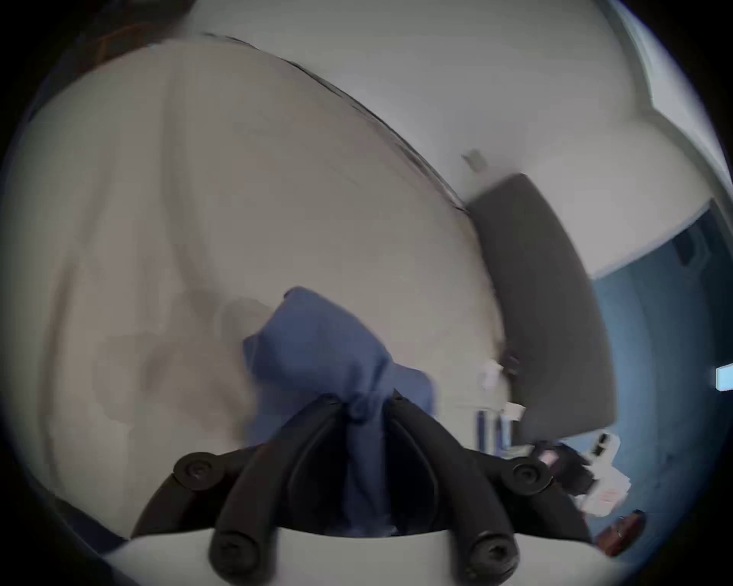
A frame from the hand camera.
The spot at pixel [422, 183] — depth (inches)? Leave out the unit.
34.1
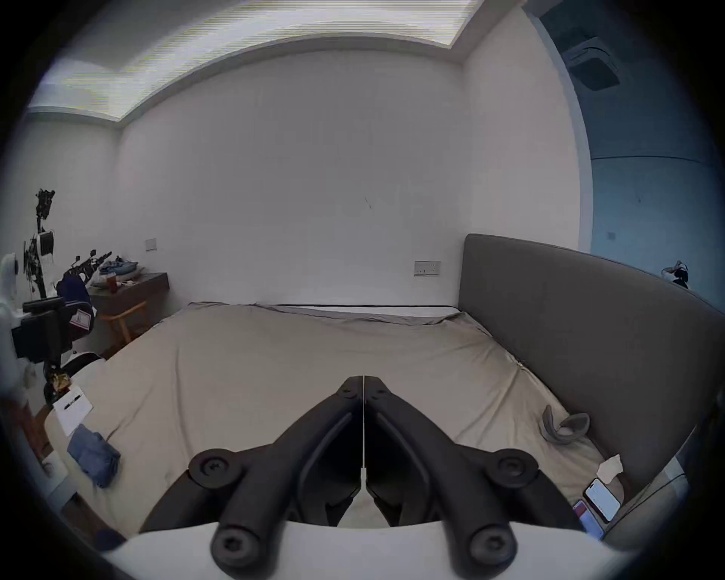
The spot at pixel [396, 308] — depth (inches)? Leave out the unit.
54.1
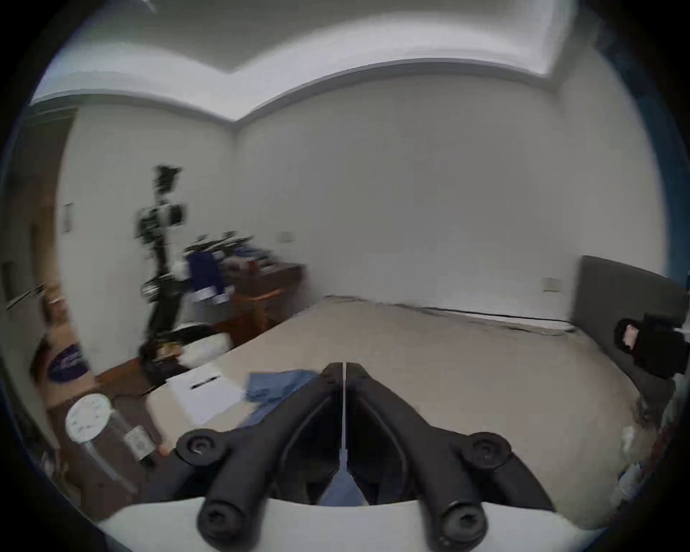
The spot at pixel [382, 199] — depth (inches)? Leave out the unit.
54.2
